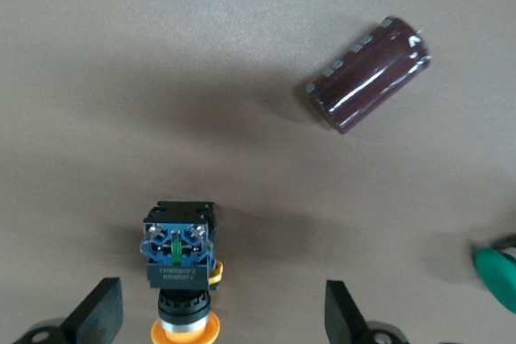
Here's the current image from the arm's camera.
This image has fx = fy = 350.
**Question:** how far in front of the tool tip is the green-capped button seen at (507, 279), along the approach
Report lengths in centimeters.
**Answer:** 2

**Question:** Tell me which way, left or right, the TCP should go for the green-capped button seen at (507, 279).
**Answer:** right

